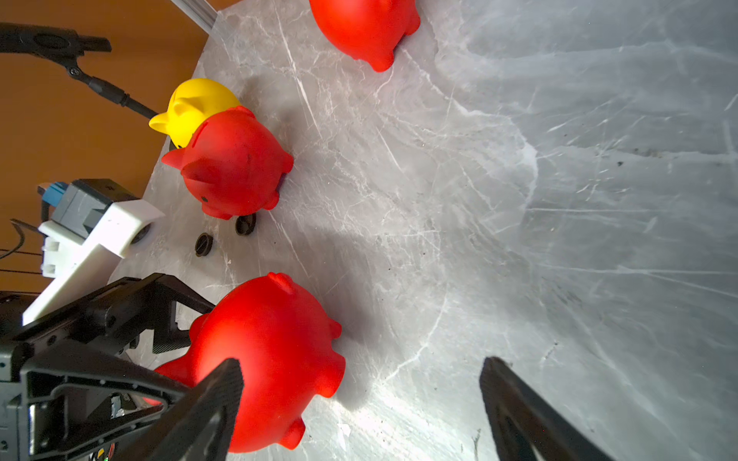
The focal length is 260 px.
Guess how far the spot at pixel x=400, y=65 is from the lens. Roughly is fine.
~0.30 meters
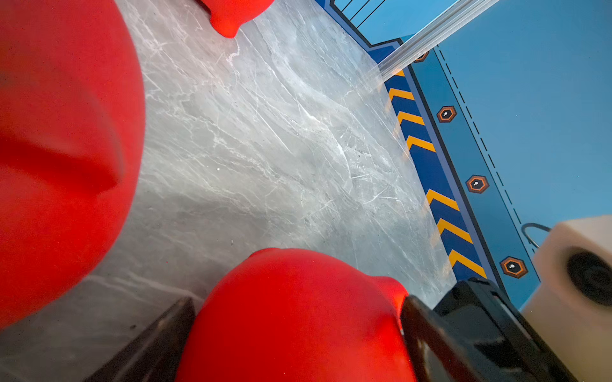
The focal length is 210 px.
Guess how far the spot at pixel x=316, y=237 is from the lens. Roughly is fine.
~0.22 meters
